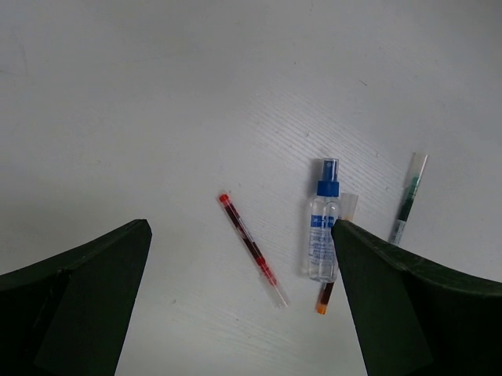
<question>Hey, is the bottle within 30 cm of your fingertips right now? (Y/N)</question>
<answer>Y</answer>
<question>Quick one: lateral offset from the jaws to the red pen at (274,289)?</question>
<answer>It comes to 3.0 cm right.</answer>
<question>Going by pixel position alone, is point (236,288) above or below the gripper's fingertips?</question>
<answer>In the picture, point (236,288) is below the gripper's fingertips.</answer>
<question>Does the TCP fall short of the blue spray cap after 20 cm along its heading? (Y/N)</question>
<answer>N</answer>
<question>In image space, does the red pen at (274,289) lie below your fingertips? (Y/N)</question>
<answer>Y.</answer>
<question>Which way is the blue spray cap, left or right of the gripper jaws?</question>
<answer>Right!</answer>
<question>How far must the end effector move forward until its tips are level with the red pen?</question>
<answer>It's 4.8 cm.</answer>
